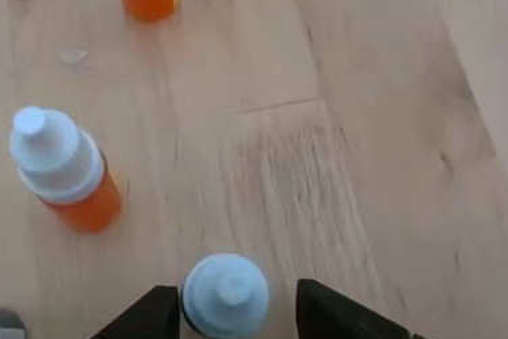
So how far away from us is the orange bottle near x=58, y=158 in this picture (mm)? Return JSON.
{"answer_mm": 86}

Before I do anything, I need to know how wide the orange bottle near x=58, y=158 is. (Unit: mm) Return JSON.
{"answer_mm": 17}

